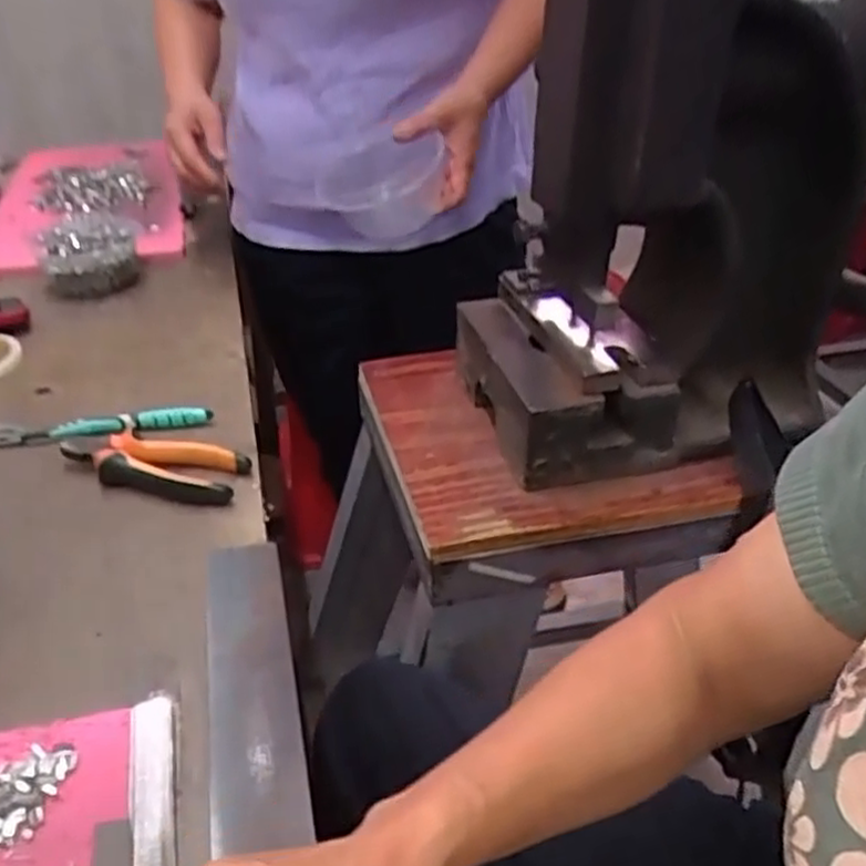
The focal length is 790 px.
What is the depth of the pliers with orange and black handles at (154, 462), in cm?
62.4
